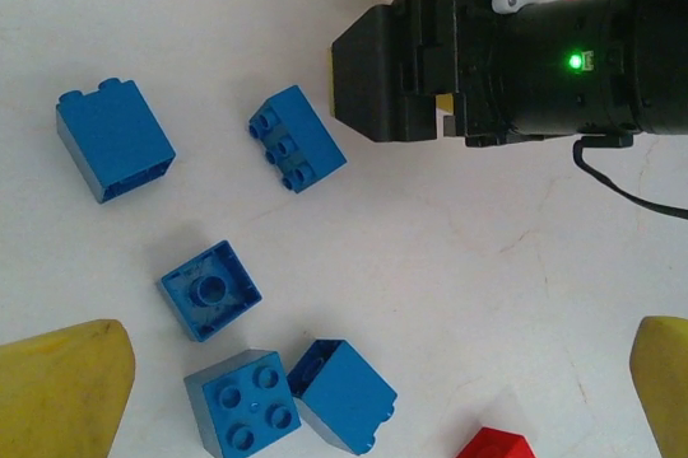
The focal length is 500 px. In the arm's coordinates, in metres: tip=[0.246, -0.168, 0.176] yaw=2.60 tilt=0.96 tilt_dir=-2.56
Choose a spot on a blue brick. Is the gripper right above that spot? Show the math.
Blue brick: at (300, 145)
Where the gripper would land: (191, 351)
Error right in the picture ≈ 0.033 m
Error up in the picture ≈ 0.095 m
Picture right, in the arm's axes = (cos(yaw), sin(yaw)) = (cos(2.60), sin(2.60)) = (-0.857, 0.516)
Picture up, in the arm's axes = (-sin(yaw), cos(yaw)) = (-0.516, -0.857)
Move = error right × picture right + error up × picture up = 0.033 × (-0.857, 0.516) + 0.095 × (-0.516, -0.857) = (-0.077, -0.064) m
New position = tip + move = (0.246, -0.168) + (-0.077, -0.064) = (0.169, -0.232) m
Distance to move = √((-0.077)² + (-0.064)²) = 0.100 m
Lined up (within 0.02 m)? 0.100 ≥ 0.02, so no
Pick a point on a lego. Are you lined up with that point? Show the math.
Lego: at (112, 136)
Where the gripper would land: (191, 351)
Error right in the picture ≈ -0.048 m
Error up in the picture ≈ 0.082 m
Picture right, in the arm's axes = (cos(yaw), sin(yaw)) = (cos(2.60), sin(2.60)) = (-0.857, 0.516)
Picture up, in the arm's axes = (-sin(yaw), cos(yaw)) = (-0.516, -0.857)
Move = error right × picture right + error up × picture up = -0.048 × (-0.857, 0.516) + 0.082 × (-0.516, -0.857) = (-0.001, -0.095) m
New position = tip + move = (0.246, -0.168) + (-0.001, -0.095) = (0.245, -0.263) m
Distance to move = √((-0.001)² + (-0.095)²) = 0.095 m
Lined up (within 0.02 m)? 0.095 ≥ 0.02, so no
